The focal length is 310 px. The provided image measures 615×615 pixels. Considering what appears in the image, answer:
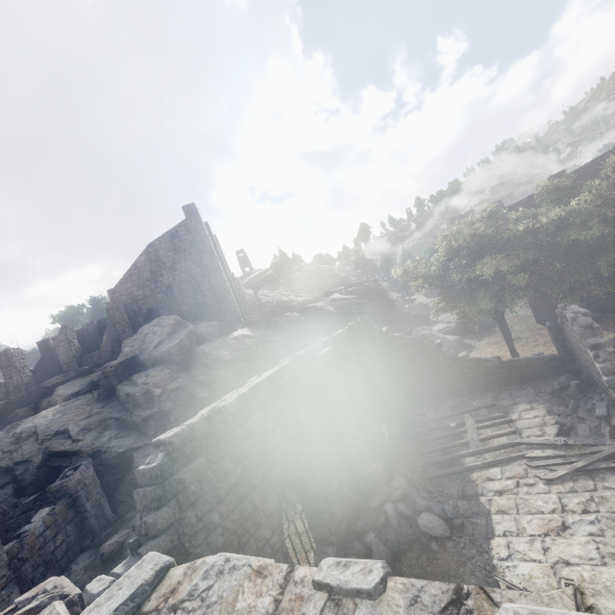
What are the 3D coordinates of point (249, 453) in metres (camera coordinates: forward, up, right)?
(8.43, -3.99, -1.59)

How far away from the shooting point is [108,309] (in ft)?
92.8

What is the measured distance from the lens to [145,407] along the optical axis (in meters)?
19.3

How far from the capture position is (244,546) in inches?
292

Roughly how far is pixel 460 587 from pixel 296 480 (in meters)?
9.27

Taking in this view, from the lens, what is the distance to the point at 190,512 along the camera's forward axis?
670 cm

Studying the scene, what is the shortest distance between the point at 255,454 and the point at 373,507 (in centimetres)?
564

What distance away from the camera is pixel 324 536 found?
9.91 meters

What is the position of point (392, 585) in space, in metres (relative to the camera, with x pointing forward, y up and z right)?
(1.55, -1.40, 0.43)

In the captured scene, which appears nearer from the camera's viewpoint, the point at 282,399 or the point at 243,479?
the point at 243,479

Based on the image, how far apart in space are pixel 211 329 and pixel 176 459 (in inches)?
722

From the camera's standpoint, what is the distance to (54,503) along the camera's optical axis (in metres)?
14.7

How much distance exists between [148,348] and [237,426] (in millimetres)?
17916

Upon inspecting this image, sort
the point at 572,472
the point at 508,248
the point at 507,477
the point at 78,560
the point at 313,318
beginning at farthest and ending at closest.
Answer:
1. the point at 313,318
2. the point at 508,248
3. the point at 78,560
4. the point at 507,477
5. the point at 572,472

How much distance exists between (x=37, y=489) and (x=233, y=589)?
23.2 meters

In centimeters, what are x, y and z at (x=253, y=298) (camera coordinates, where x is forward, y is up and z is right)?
(5491, 163, -969)

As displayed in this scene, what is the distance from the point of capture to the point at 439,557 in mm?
8984

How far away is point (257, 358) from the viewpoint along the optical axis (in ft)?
73.6

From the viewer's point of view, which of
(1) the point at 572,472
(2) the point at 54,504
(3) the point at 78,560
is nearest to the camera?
(1) the point at 572,472

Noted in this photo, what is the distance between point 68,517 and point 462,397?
21.5 metres

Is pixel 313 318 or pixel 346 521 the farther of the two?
pixel 313 318

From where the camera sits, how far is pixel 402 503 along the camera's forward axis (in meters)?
10.9

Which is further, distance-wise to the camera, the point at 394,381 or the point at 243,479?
the point at 394,381
